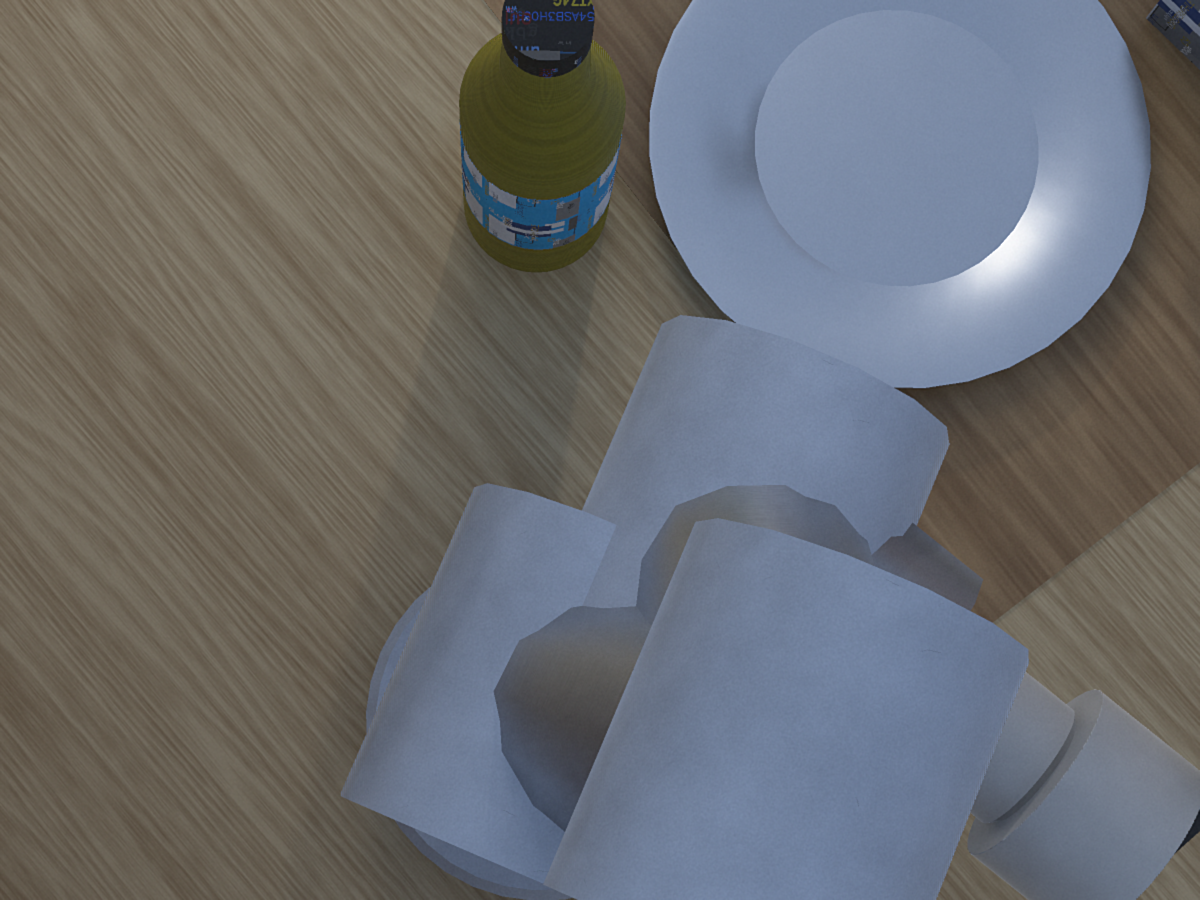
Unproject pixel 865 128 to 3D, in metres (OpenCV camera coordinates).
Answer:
(0.111, -0.134, 1.033)

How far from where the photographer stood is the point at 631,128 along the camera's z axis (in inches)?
40.67

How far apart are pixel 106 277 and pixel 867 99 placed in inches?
12.73

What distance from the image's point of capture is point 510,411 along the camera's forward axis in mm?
1012

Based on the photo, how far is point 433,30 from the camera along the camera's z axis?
3.402 ft

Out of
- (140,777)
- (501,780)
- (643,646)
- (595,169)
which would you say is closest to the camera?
(643,646)

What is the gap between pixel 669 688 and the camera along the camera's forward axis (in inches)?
26.96

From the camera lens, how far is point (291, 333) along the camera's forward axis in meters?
1.01

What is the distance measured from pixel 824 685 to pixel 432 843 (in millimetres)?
322

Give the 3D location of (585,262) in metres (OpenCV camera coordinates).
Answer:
(-0.006, -0.077, 1.024)

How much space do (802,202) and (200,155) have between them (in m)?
0.25

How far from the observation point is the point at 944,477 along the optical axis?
1015mm

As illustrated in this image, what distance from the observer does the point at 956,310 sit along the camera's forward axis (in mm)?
1016

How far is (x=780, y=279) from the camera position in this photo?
1015 mm

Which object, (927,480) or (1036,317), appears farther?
(1036,317)

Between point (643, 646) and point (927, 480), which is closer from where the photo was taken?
point (643, 646)

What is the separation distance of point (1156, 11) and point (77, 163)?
45.3 centimetres
